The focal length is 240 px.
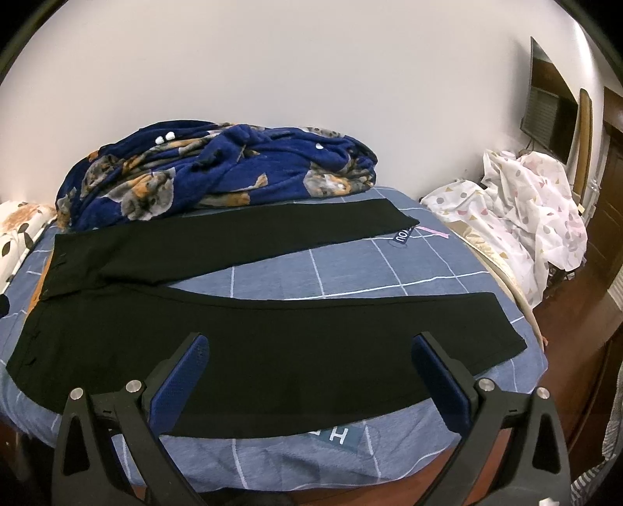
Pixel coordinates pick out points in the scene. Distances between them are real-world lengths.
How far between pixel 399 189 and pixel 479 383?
86.1cm

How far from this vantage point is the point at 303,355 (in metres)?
0.252

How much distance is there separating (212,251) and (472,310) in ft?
1.440

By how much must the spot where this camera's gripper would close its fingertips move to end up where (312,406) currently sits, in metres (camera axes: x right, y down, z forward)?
(0.001, 0.102, 0.075)

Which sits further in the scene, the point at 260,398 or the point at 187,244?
the point at 187,244

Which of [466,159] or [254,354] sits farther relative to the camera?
[466,159]

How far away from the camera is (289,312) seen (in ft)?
0.979

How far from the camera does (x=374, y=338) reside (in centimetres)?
27.5

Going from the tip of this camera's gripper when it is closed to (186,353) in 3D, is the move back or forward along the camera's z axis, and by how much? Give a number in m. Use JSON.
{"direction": "back", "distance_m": 0.043}

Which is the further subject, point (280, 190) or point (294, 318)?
point (280, 190)

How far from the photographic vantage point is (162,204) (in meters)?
0.434

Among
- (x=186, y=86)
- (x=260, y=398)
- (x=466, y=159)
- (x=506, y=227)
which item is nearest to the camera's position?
(x=260, y=398)

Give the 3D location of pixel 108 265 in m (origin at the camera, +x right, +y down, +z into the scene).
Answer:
(-0.354, 0.002, 0.311)

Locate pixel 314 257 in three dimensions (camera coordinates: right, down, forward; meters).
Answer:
(0.007, -0.011, 0.392)

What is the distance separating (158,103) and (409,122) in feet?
2.538

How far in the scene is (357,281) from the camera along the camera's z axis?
1.170 ft

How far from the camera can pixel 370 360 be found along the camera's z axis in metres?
0.250

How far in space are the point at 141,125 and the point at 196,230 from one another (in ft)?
1.340

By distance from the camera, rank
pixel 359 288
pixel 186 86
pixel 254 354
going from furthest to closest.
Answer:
1. pixel 186 86
2. pixel 359 288
3. pixel 254 354

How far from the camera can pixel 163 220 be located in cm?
44.1

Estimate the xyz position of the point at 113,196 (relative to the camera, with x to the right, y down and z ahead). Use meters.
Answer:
(-0.447, -0.154, 0.392)

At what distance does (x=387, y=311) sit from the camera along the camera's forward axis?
311 millimetres

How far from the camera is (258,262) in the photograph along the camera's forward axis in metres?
0.373

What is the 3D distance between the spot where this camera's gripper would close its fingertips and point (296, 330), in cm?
15.6

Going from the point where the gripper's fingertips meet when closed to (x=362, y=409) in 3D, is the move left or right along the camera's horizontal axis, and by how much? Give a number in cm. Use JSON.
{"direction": "right", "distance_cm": 5.1}

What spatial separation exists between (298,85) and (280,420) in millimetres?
716

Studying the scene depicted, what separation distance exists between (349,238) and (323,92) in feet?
1.478
